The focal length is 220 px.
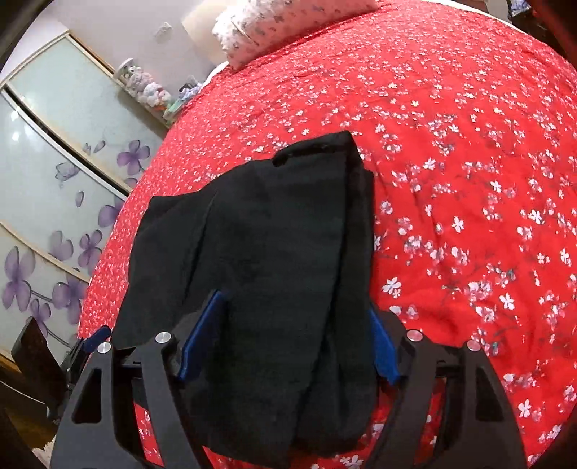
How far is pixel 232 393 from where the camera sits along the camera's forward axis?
93 mm

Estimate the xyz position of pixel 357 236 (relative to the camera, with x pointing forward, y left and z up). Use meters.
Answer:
(0.120, -0.038, -0.001)

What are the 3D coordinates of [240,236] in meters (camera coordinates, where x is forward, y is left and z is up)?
(0.137, 0.030, -0.001)

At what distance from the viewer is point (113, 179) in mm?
1327

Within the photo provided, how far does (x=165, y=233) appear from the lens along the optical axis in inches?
7.73

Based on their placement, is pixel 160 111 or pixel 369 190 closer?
pixel 369 190

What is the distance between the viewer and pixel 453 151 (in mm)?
125

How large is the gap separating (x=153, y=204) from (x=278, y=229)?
0.254m

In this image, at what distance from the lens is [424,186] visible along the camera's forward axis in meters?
0.126

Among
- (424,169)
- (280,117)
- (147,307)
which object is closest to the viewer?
(424,169)

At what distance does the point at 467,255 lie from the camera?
91 millimetres

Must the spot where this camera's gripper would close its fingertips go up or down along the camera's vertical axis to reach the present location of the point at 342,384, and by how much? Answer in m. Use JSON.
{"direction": "down", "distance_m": 0.034}

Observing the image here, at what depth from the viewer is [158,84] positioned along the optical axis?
1388 mm

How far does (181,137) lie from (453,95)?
74.8 centimetres

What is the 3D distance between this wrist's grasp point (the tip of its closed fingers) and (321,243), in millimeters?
37

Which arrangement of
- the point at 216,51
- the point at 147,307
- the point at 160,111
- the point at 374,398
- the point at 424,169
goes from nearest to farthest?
the point at 374,398, the point at 424,169, the point at 147,307, the point at 216,51, the point at 160,111

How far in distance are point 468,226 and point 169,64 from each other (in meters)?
2.154

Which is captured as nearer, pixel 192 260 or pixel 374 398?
pixel 374 398

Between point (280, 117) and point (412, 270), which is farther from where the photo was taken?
point (280, 117)

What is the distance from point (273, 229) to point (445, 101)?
0.211 meters

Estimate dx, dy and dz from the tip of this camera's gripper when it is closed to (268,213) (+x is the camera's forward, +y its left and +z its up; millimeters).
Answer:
(8, 14, 50)

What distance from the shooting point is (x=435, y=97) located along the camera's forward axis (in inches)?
6.25

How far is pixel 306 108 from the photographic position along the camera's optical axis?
0.896 feet

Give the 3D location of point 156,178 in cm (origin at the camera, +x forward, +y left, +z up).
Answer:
(55.3, 38.6, 16.6)

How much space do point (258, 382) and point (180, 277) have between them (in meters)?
0.097

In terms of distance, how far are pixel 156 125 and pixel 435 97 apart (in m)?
2.308

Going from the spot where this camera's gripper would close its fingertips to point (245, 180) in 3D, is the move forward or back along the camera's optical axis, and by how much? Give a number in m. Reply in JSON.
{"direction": "forward", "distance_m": 0.030}
